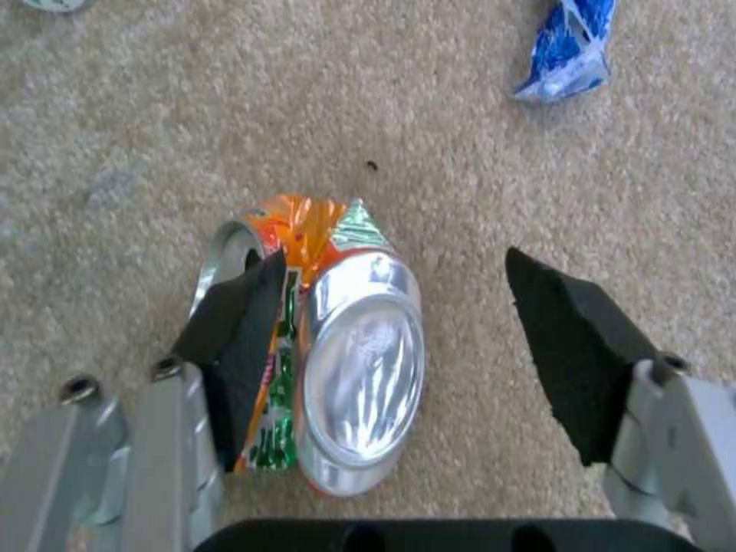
Quick sanity check: the surface at (142, 41) more than 13 centimetres out from the camera?
Yep.

Is the surface at (34, 192) or is the surface at (663, 315) the farther one from the camera?
The surface at (663, 315).

Which one is more in the foreground, the surface at (336, 510) or the surface at (636, 244)?
The surface at (336, 510).

Depth reading at the surface at (560, 462)? I need it in cm. Write numbers in words.
Seventeen centimetres.

What is the direct line distance between the surface at (636, 244) and the surface at (663, 315)? I need it in cm. Write numbers in words.
Three centimetres.

